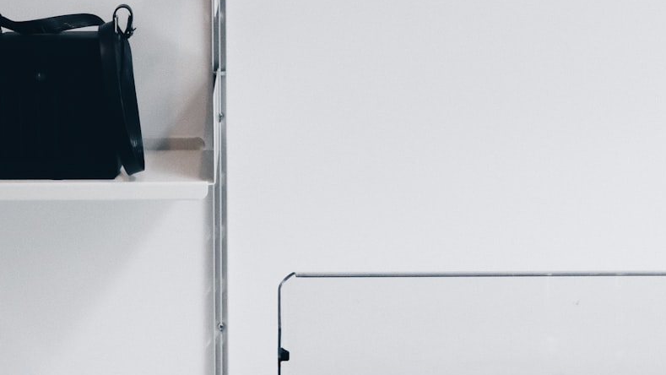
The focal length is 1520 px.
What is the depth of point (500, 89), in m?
1.988
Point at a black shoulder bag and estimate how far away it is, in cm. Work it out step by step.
Location: (66, 99)
Edges: (56, 16), (74, 178)
Span in the image = √((74 − 56)² + (178 − 16)²) = 163 px
True span ≈ 19.0 cm
Distance = focal length × true span ÷ span in the image = 1520 × 19.0 ÷ 163 = 177.2 cm
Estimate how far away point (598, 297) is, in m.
2.010
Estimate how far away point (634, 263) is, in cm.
203.5
